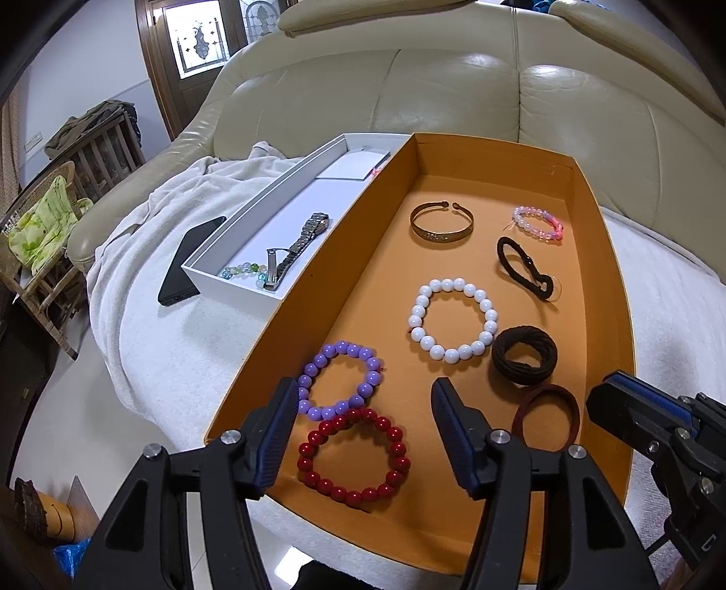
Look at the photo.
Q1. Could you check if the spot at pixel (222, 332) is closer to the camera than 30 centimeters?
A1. Yes

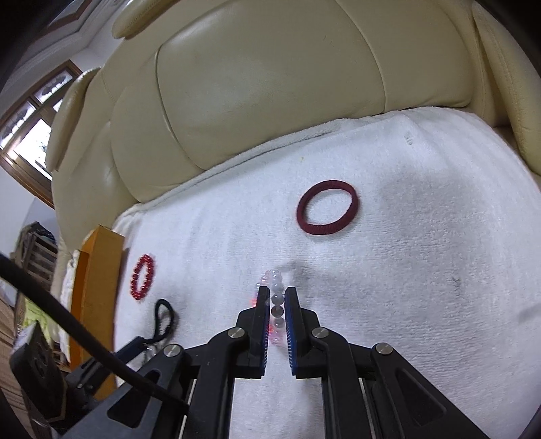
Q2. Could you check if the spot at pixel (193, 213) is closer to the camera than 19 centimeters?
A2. No

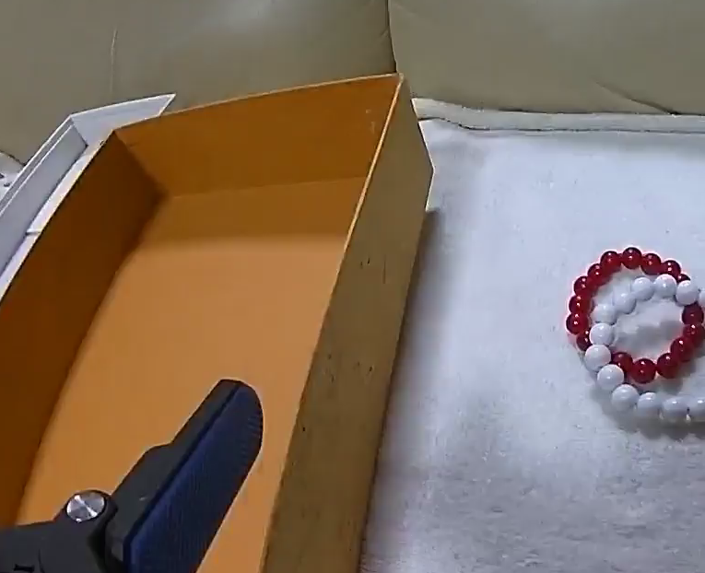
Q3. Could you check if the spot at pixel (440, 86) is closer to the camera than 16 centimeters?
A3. No

